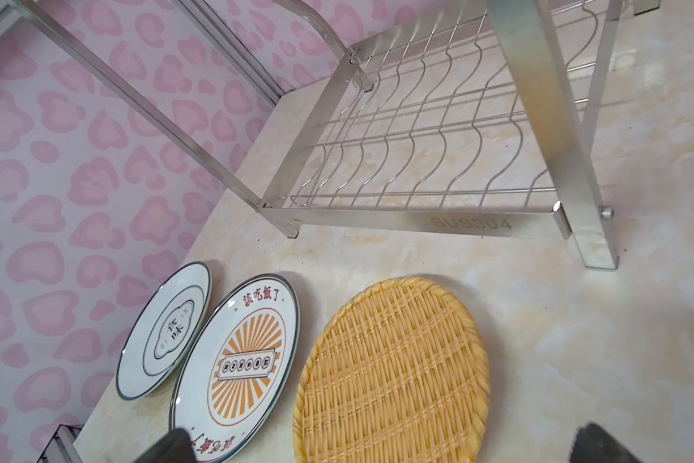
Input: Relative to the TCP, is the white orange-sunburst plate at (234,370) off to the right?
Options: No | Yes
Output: No
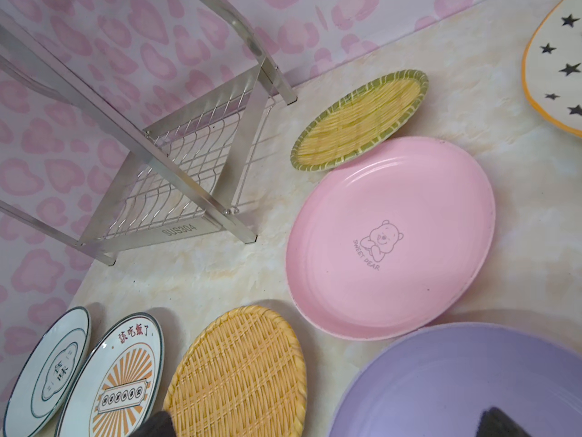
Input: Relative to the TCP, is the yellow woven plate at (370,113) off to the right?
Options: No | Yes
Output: Yes
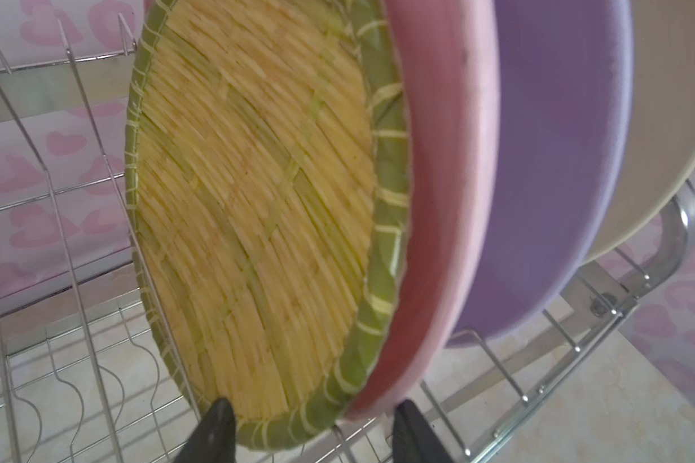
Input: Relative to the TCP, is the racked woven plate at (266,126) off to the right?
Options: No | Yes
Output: No
